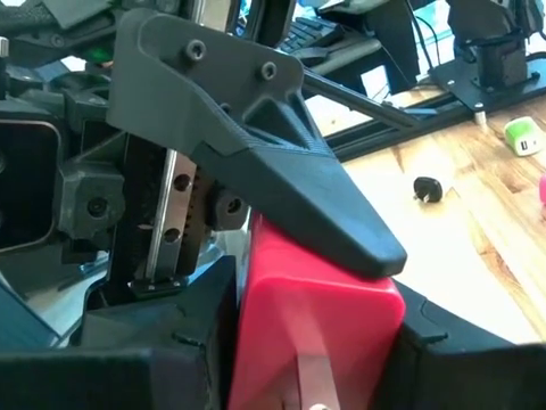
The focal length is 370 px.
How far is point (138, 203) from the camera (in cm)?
12.5
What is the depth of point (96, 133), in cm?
11.8
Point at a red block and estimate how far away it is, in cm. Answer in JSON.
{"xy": [323, 314], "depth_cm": 6.6}
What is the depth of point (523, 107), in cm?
48.7
